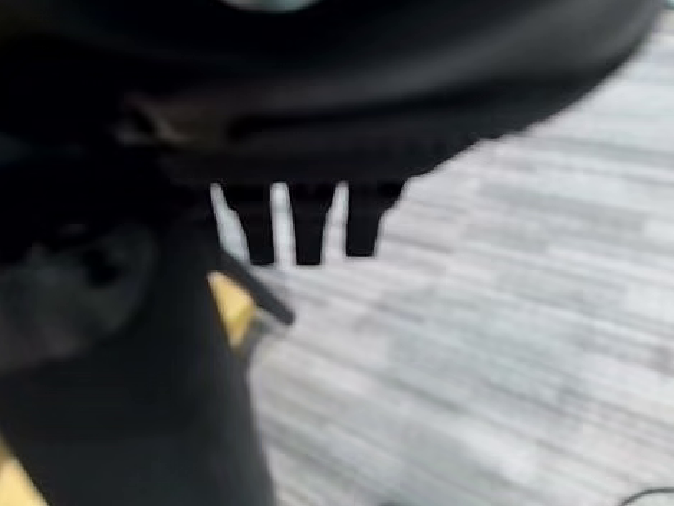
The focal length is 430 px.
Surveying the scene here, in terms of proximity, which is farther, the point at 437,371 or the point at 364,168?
the point at 437,371

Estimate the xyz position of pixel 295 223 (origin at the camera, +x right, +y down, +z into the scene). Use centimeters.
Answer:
(-1.1, -0.8, 11.4)

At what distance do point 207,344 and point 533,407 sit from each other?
0.571m

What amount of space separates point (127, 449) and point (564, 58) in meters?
0.091

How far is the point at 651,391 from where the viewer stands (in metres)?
0.533

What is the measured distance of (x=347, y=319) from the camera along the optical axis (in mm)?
660

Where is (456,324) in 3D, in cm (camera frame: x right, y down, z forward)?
(16.6, 10.1, 61.4)

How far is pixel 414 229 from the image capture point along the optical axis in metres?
0.687

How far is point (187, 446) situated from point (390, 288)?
23.26 inches

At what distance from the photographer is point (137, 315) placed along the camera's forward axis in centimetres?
6.8

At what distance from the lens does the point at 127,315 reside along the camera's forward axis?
0.066 meters

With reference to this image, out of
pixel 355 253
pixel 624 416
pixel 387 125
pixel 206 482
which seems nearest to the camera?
pixel 387 125

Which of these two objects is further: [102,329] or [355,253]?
[355,253]

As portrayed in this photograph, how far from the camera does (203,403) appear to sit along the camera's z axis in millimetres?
81

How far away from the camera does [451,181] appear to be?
70.2cm

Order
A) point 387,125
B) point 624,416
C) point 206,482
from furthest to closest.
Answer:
point 624,416 → point 206,482 → point 387,125

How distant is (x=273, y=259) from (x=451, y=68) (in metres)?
0.084

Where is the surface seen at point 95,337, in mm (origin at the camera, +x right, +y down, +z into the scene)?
(-38, 13, 64)

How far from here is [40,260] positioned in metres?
0.059

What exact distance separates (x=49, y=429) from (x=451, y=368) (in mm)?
577

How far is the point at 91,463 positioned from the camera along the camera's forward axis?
0.073 metres

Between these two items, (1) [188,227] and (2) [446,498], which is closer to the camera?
(1) [188,227]

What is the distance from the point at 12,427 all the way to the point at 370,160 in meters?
0.074
